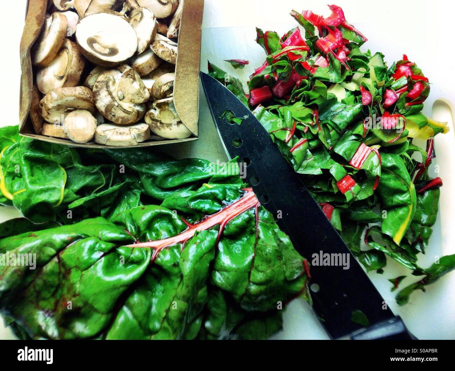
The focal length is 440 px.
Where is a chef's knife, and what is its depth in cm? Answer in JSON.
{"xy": [302, 223], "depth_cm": 28.4}
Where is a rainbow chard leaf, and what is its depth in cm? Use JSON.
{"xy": [396, 197], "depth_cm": 28.7}
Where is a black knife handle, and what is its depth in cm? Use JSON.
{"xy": [386, 331], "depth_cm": 27.9}
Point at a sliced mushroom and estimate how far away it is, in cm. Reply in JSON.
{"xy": [106, 39], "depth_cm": 27.7}
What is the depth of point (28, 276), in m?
0.241
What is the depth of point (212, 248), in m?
0.256
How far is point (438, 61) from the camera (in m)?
0.330
